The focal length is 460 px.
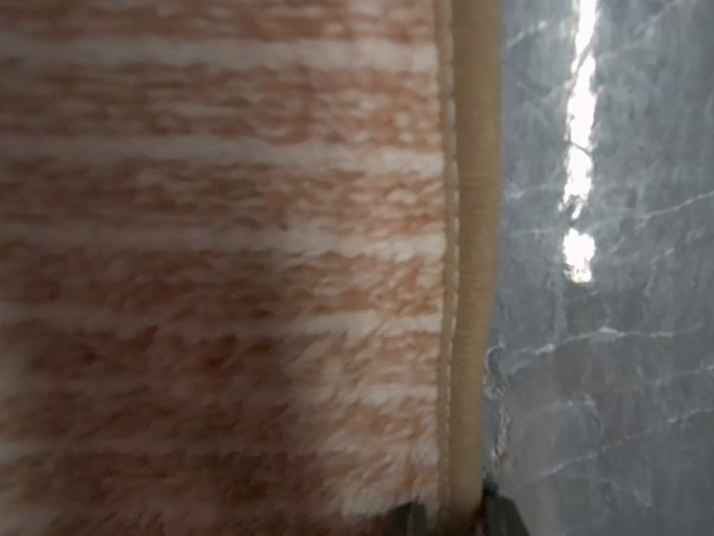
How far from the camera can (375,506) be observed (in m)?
0.09

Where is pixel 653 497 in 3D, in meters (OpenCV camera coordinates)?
(0.065, 0.048, 0.090)

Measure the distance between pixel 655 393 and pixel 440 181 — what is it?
6.0 centimetres

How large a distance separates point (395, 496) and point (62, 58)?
86 mm

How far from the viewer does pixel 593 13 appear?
65 mm

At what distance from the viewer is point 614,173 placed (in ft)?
0.23

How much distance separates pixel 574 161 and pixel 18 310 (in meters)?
0.09

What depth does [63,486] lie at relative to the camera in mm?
97

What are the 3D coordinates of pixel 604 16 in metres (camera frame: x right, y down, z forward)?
(0.039, -0.037, 0.065)

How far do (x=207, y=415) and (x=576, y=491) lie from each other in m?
0.07

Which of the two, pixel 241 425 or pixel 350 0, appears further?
pixel 241 425

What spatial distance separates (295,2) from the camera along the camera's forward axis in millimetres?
70

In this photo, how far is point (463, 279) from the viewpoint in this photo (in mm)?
77

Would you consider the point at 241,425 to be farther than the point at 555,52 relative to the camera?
Yes

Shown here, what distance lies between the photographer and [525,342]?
82 mm

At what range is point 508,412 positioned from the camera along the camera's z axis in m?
0.09

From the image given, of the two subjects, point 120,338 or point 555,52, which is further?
point 120,338

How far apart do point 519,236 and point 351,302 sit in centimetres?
3.1

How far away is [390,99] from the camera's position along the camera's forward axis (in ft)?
0.23

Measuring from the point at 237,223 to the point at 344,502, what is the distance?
0.173 feet

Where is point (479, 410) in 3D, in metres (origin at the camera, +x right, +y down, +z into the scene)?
(0.024, 0.026, 0.085)
